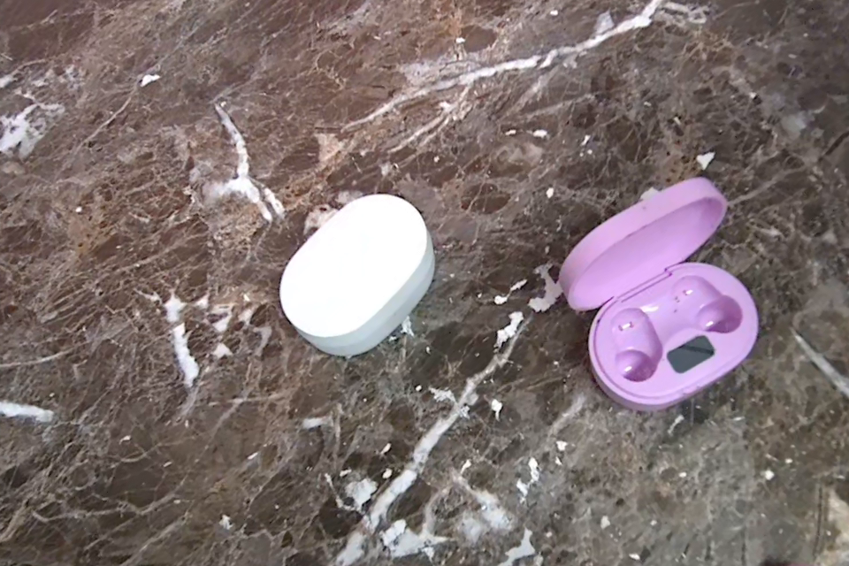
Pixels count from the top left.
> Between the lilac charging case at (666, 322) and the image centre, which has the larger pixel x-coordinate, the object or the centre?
the object
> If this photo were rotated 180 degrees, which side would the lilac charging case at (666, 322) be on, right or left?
left
